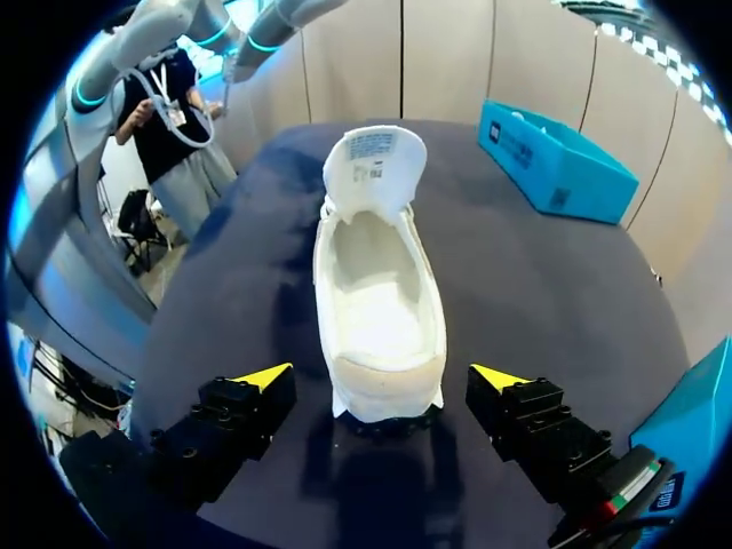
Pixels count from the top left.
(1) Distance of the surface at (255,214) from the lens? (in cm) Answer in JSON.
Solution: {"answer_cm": 36.6}
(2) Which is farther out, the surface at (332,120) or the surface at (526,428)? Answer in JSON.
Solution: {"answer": "surface at (332,120)"}
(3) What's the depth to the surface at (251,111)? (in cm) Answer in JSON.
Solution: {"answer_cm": 135.4}
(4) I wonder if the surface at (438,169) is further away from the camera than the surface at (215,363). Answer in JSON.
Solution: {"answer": true}
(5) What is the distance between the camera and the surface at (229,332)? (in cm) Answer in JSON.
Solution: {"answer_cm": 23.1}
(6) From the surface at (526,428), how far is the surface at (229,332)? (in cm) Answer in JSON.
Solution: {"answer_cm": 28.2}
